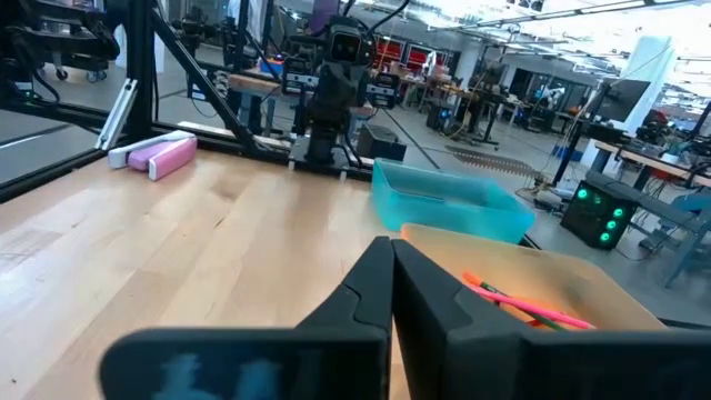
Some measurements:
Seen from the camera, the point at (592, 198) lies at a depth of 3355 mm.
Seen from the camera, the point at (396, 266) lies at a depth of 91 mm.
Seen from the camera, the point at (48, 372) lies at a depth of 242 mm.
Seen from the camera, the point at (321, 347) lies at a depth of 35 mm.
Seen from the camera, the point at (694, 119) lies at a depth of 3355 mm.
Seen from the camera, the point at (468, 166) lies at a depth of 4440 mm.
